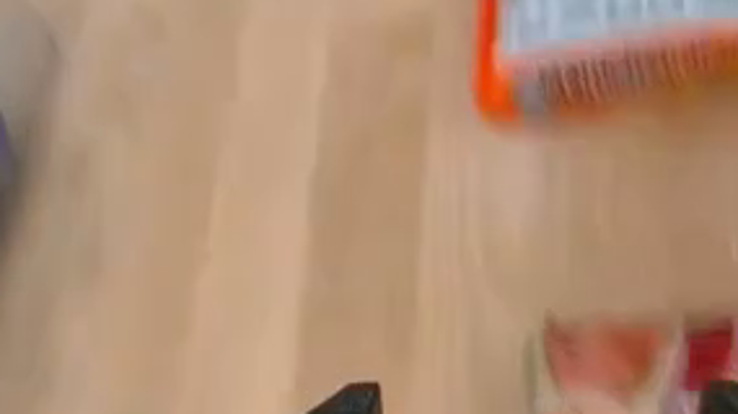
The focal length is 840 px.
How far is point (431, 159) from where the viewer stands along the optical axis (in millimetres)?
339

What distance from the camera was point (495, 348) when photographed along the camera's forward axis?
292mm

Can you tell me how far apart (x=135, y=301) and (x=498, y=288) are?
0.488 feet

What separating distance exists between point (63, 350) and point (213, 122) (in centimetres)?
11.5

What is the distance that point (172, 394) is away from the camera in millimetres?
324

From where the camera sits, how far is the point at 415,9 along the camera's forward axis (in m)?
0.380

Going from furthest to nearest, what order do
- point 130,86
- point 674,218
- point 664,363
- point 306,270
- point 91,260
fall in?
point 130,86 → point 91,260 → point 306,270 → point 674,218 → point 664,363

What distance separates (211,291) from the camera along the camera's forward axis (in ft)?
1.121

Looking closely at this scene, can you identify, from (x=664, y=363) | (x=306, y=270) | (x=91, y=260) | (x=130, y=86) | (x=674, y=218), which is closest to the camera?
(x=664, y=363)

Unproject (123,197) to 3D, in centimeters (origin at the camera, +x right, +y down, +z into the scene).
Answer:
(-10.5, -0.3, 37.9)

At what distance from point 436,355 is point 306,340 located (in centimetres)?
5.1

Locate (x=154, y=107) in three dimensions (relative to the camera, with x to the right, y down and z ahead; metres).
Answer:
(-0.096, -0.044, 0.400)

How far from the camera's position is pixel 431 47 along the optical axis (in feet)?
1.205

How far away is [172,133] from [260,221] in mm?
69

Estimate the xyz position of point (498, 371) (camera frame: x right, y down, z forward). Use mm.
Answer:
(46, 58, 287)

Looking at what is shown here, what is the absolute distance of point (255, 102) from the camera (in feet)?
1.254

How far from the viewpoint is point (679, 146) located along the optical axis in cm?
30.8

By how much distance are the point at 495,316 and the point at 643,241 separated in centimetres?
6.0

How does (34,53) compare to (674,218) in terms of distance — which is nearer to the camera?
(674,218)

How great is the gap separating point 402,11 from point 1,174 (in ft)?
0.635

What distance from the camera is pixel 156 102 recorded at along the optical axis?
401 mm

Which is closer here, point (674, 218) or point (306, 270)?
point (674, 218)
